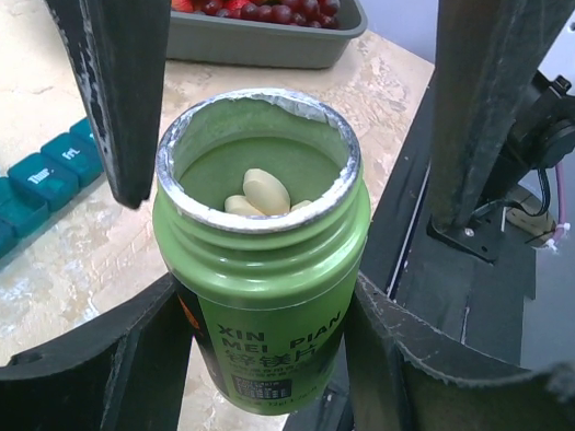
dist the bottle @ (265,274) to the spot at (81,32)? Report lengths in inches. About 2.4 inches
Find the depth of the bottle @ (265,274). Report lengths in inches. About 3.3 inches
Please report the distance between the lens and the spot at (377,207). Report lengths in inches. About 16.1 inches
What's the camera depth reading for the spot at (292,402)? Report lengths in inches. About 5.2 inches
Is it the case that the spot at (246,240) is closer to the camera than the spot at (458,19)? Yes
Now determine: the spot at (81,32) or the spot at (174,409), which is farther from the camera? The spot at (174,409)
